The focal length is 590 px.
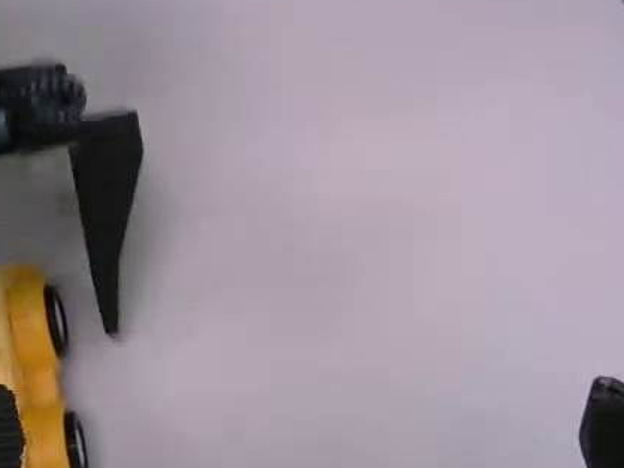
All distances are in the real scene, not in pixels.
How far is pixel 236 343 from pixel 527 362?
0.133 m

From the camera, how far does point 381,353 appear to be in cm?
26.1

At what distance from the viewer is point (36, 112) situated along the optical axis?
0.172 meters

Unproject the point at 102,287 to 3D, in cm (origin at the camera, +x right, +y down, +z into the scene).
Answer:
(-7.6, 1.9, 21.2)

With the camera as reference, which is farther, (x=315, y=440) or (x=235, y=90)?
(x=235, y=90)

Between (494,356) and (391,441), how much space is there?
6.3 cm

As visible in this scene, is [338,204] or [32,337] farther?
[338,204]

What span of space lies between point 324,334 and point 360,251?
4.3 centimetres

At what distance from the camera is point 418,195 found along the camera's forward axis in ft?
0.966

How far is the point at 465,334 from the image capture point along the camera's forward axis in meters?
0.272

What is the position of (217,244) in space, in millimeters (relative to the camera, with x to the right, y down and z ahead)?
(-43, 5, 263)

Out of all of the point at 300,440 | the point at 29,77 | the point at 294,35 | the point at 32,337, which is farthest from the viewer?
the point at 294,35

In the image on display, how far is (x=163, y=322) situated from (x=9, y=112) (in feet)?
0.361

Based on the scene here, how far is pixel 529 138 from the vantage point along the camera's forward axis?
324mm

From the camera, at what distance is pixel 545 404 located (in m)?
0.268

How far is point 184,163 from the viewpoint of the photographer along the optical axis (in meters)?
0.274

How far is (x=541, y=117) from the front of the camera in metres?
0.332

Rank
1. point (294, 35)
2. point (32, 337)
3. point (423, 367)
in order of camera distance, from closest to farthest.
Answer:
point (32, 337), point (423, 367), point (294, 35)

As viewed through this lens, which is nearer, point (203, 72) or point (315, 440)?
point (315, 440)

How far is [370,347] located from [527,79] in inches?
7.47

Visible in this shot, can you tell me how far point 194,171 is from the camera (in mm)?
273

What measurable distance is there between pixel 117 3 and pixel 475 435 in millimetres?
273

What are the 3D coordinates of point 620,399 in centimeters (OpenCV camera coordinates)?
(4.5, 2.4, 8.7)
